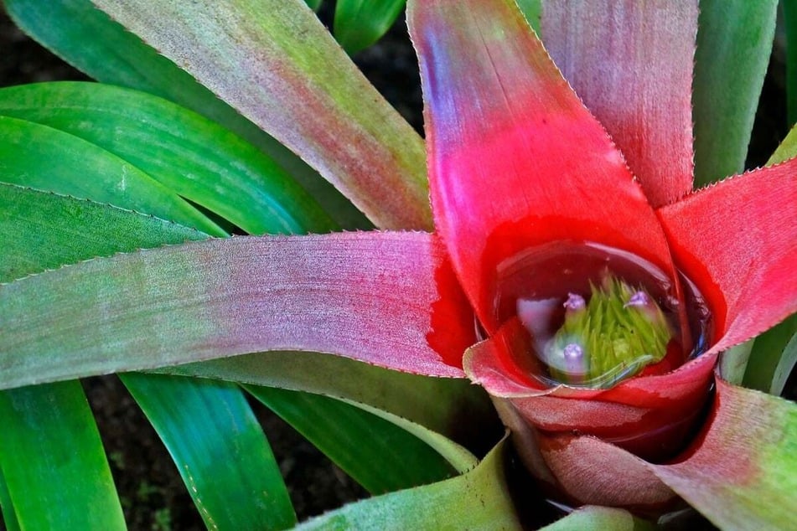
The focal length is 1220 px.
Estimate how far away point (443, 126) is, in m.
0.356
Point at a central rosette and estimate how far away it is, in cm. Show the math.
Pixel: (597, 315)
Edges: (496, 296), (704, 333)
Span in pixels = √((704 - 496)² + (333 - 296)²) = 211 px
Real span ≈ 6.4 cm
Distance from the camera = focal length · real span / span in pixels = 1220 · 6.4 / 211 = 37.0 cm
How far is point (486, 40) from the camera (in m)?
0.356
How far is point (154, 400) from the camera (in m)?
0.378
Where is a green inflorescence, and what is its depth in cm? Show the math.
Pixel: (608, 337)
Edges: (550, 371), (660, 309)
Span in pixels = √((660 - 550)² + (371 - 309)²) = 126 px
Real span ≈ 3.8 cm
Distance from the camera = focal length · real span / span in pixels = 1220 · 3.8 / 126 = 36.8 cm
